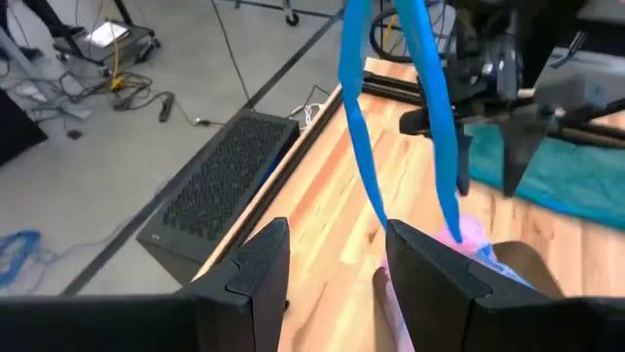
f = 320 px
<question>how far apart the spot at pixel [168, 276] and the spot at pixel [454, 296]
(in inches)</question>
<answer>It's about 62in.</answer>
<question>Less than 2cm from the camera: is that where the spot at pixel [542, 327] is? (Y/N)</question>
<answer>N</answer>
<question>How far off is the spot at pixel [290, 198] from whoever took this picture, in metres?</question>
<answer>That's 0.69m.</answer>
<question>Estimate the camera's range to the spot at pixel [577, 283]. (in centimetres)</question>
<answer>Depth: 54cm.</answer>
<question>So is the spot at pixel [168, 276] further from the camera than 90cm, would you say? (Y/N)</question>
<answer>Y</answer>
